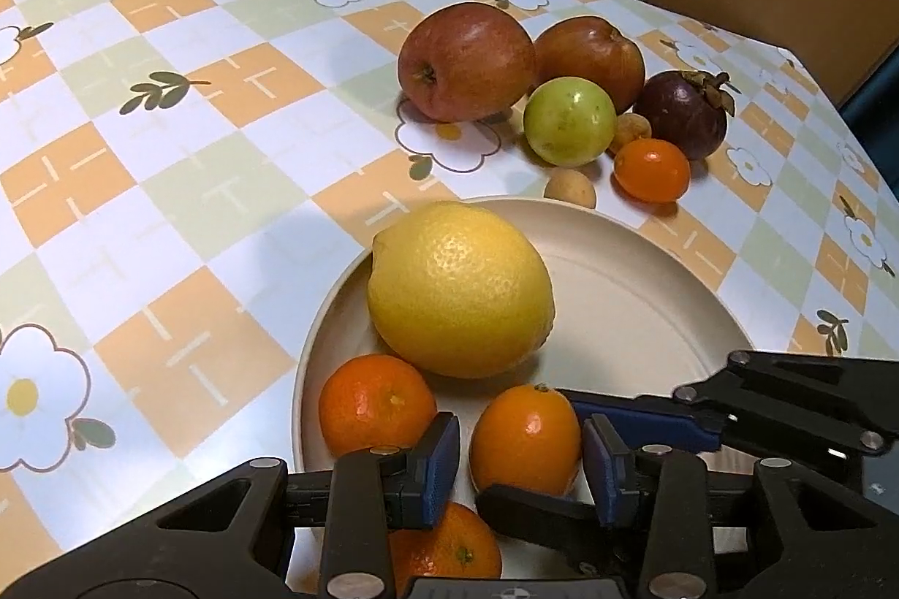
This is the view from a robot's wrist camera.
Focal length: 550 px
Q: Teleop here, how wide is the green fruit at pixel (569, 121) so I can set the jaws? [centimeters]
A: My estimate is 4.5 cm.
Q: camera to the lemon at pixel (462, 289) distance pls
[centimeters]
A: Looks like 15.8 cm.
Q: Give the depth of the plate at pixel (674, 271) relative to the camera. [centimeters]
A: The depth is 23.6 cm.
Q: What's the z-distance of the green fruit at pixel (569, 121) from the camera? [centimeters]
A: Roughly 25.4 cm.
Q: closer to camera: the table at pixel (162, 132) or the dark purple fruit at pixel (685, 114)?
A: The table, it seems.
